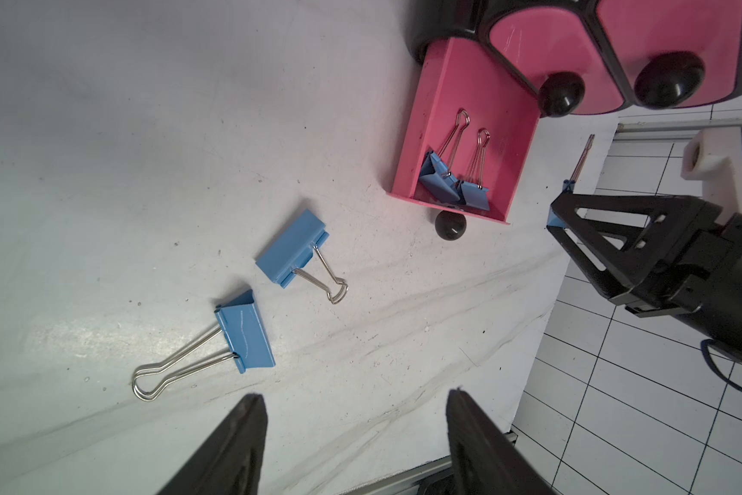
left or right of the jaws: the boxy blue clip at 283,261 Left.
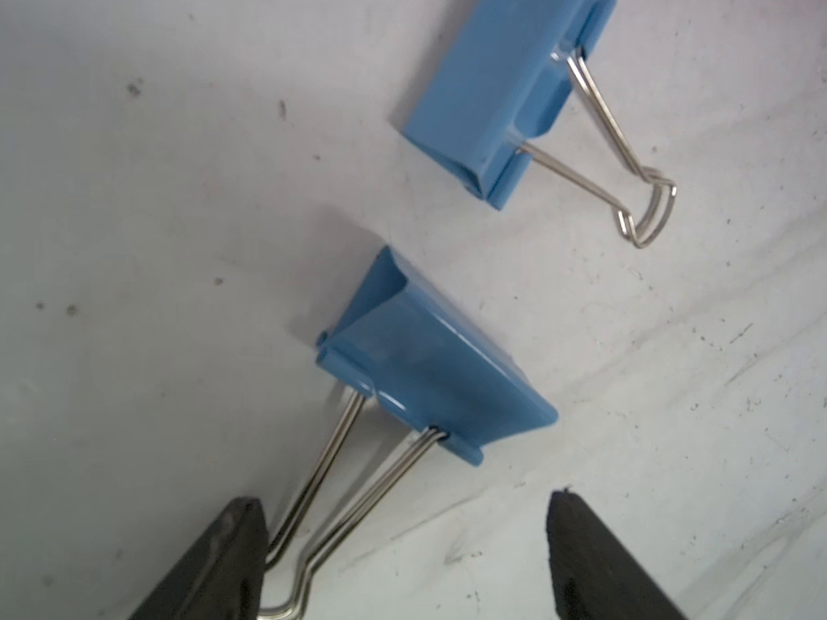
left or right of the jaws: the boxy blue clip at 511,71 Right.
